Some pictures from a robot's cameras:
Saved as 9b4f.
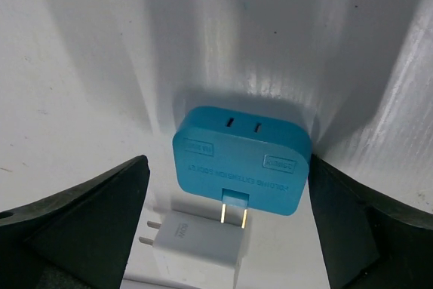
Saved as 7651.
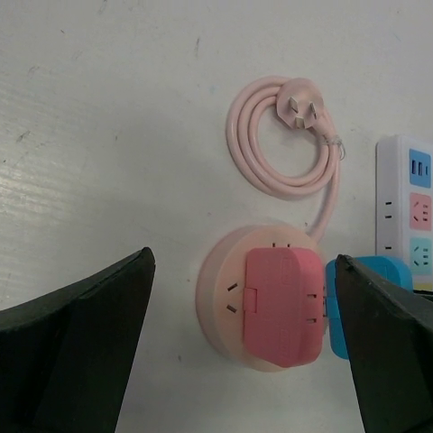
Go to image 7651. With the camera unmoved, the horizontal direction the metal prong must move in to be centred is left.
